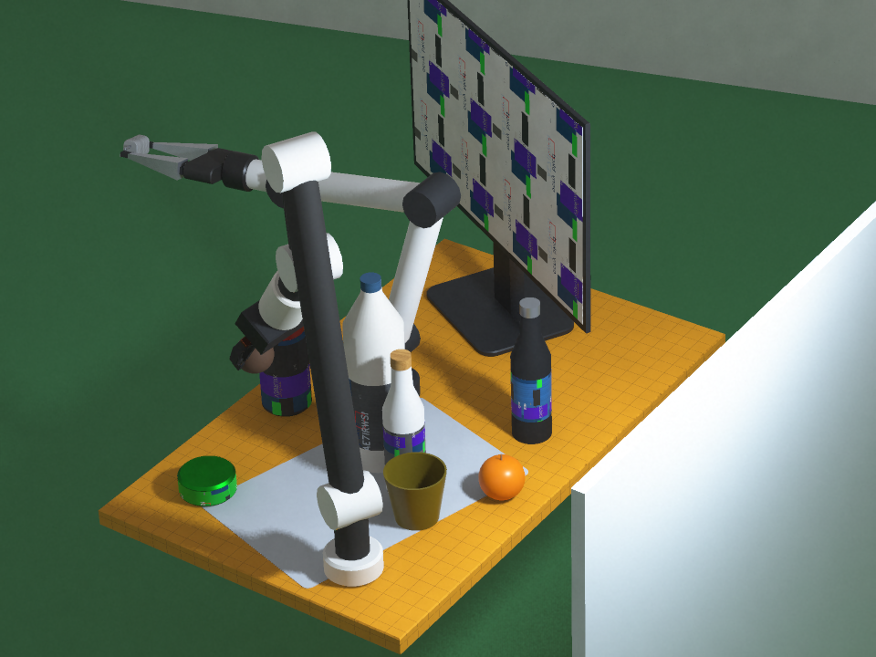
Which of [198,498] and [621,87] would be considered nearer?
[198,498]

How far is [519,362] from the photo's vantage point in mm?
4017

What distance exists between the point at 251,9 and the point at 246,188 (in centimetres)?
251.7

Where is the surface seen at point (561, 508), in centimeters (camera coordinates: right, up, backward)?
(22.4, -32.6, -499.2)

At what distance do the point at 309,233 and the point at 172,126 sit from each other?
2666 mm

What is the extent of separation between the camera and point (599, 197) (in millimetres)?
5896

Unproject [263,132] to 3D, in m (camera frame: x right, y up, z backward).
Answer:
(-0.391, 0.438, -6.176)

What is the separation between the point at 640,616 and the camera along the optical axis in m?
3.61

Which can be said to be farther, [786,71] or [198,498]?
[786,71]

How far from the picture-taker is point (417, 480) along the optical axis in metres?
3.96

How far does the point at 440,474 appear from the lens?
392.8cm

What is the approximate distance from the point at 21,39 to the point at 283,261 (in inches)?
120.43

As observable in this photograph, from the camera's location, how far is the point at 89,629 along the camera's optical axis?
475.0 centimetres

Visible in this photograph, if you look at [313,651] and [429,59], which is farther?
[313,651]

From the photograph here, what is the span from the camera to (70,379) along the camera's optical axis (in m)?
5.39

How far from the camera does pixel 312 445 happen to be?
4.10 metres

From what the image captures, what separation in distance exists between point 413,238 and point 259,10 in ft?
8.99
